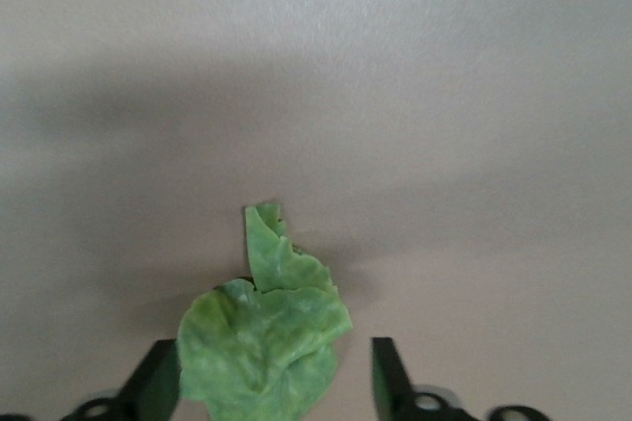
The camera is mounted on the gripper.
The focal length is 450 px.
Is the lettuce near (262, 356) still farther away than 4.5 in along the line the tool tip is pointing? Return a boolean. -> false
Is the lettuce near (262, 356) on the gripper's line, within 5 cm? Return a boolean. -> true
